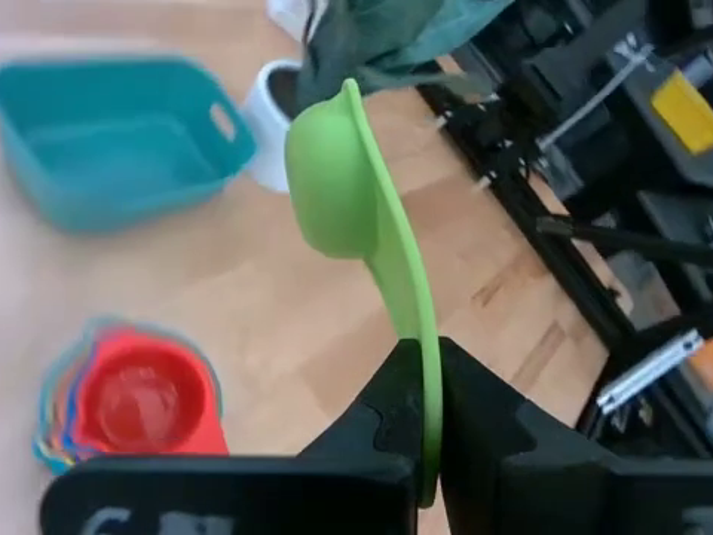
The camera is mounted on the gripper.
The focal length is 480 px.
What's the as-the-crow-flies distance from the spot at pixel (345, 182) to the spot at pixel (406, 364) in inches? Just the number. 2
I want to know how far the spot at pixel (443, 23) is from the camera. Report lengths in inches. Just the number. 15
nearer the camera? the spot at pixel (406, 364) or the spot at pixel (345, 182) spot at pixel (406, 364)
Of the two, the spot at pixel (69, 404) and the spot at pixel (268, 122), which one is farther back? spot at pixel (268, 122)
